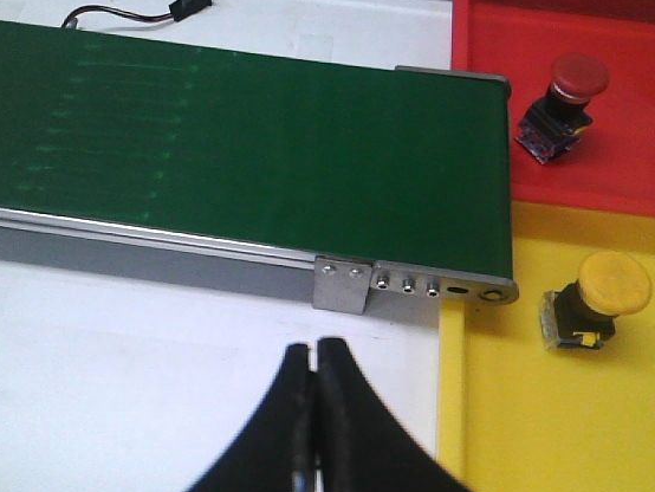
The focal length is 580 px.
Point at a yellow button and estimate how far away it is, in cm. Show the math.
Position in the image: (615, 283)
Edges: (614, 252), (614, 315)
Apparent size = 315 - 252 = 63 px
Actual size ≈ 3.6 cm
Distance from the camera = focal length * actual size / apparent size = 580 * 3.6 / 63 = 33.1 cm
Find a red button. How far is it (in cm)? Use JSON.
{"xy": [581, 76], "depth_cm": 38.5}
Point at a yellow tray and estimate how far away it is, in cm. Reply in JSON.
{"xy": [565, 437], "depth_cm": 33.9}
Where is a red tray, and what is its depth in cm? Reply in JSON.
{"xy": [520, 13], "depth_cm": 53.3}
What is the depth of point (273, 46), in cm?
51.3
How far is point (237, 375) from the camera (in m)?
0.36
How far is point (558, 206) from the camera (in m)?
0.39
